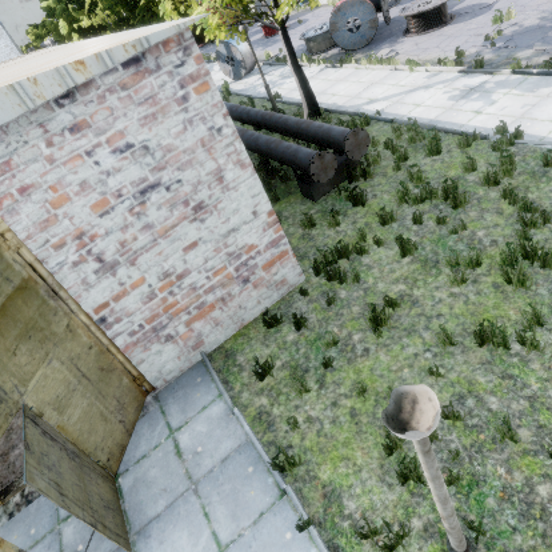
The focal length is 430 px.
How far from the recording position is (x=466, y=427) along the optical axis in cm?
557

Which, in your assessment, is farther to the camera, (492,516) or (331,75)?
(331,75)

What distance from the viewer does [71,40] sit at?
27207mm

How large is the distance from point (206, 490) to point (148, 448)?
4.50 ft

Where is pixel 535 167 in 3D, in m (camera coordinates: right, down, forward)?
(5.14, -2.19, 8.41)

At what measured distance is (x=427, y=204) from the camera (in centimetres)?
882

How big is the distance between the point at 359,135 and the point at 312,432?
6520 mm

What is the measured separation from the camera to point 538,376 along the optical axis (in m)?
5.66

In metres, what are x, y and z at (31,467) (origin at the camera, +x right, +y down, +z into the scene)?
(-2.66, 2.05, 4.83)

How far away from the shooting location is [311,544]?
531 cm

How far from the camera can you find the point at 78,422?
627 cm

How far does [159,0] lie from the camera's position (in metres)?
11.4

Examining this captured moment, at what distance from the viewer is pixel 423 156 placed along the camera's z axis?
33.2 feet

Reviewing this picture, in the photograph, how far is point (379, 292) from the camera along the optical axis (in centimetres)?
762

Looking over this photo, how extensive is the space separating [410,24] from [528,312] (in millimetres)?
15332

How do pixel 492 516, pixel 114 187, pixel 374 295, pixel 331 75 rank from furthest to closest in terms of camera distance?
pixel 331 75 > pixel 374 295 > pixel 114 187 > pixel 492 516

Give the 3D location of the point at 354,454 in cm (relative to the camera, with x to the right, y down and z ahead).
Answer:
(100, 226, 585)

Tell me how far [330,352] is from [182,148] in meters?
3.97

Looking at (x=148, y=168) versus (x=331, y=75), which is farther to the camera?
(x=331, y=75)

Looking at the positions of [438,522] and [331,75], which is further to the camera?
[331,75]

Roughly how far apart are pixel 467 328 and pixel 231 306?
391 cm

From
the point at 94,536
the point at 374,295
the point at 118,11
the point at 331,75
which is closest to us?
the point at 94,536

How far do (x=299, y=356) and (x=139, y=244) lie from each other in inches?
125
